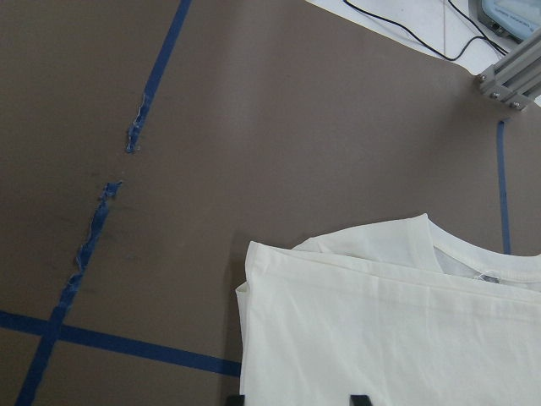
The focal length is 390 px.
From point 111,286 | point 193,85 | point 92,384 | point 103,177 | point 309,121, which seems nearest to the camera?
point 92,384

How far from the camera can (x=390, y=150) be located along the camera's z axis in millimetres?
418

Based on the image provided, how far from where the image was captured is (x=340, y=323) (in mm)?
330

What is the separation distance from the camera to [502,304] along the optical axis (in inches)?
15.47

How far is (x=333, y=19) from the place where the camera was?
0.461 metres

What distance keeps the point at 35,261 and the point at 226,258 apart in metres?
0.136

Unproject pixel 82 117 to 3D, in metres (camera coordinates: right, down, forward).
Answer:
(-0.154, -0.072, 0.321)

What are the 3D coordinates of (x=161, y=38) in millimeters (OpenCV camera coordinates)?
(-104, -159, 374)

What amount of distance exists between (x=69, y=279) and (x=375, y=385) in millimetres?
249

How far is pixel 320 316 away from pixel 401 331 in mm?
77

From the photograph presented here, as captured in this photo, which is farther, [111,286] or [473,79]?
[473,79]

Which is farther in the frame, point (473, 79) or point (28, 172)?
point (473, 79)

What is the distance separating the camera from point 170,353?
281mm

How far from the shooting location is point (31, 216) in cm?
28.2

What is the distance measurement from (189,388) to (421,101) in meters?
0.388

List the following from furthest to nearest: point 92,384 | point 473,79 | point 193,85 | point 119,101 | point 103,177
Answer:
point 473,79, point 193,85, point 119,101, point 103,177, point 92,384

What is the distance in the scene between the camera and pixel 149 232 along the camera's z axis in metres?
0.306

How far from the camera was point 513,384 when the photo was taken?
361mm

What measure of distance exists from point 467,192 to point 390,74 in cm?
16.1

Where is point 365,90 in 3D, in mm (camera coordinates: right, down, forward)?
(105, -127, 437)

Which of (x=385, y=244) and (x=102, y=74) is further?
(x=385, y=244)

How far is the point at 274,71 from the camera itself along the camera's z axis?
40.4cm

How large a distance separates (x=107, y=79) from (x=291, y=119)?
17.0cm
